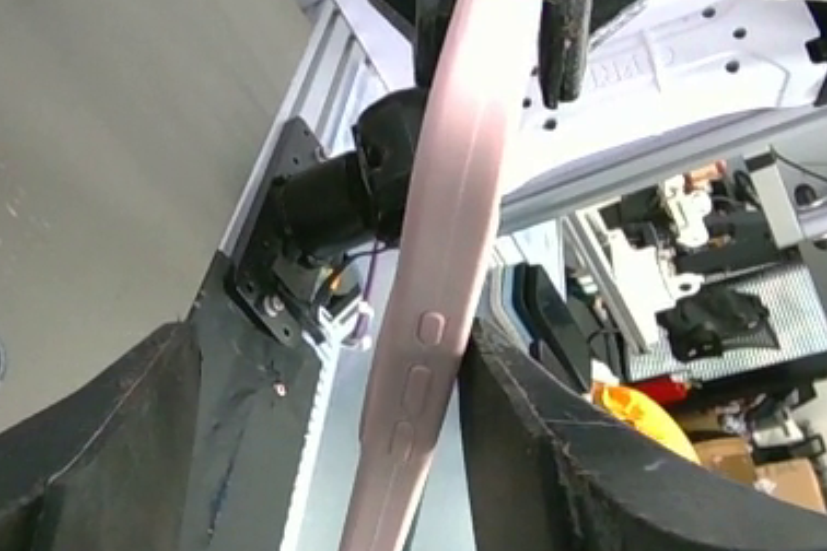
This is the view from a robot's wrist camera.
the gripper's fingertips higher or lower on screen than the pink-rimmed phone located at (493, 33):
Lower.
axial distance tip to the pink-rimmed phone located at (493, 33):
1.7 cm.
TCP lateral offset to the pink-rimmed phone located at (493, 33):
2.4 cm right.
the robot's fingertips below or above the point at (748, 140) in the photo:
Below.
